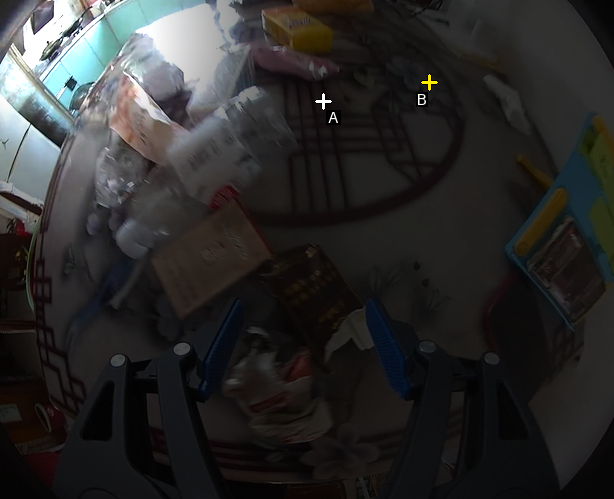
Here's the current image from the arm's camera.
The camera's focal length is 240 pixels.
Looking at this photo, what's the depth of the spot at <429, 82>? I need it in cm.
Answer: 23.8 centimetres
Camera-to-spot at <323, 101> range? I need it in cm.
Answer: 22.2 centimetres
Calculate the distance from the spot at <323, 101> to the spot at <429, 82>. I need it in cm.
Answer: 16.8 centimetres
